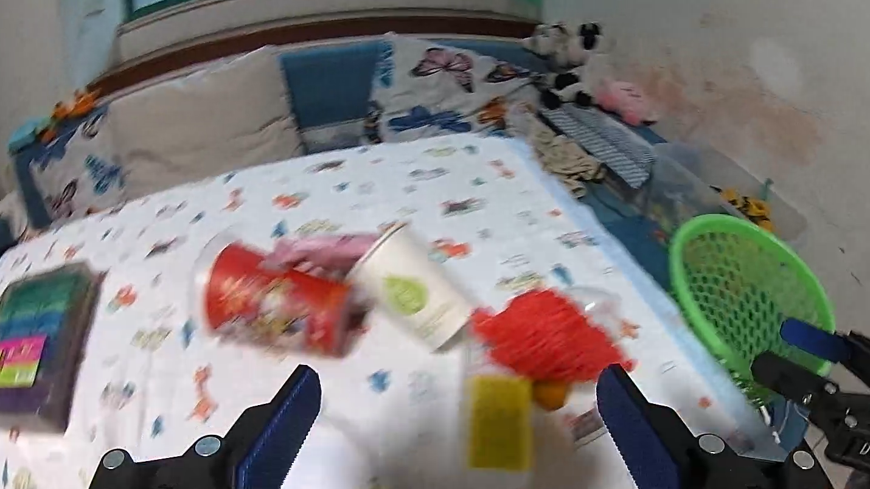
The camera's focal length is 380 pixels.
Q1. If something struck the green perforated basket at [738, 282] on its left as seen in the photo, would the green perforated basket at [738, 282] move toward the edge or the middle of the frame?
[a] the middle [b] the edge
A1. [b] the edge

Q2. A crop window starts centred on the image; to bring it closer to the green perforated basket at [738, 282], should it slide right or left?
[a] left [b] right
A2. [b] right

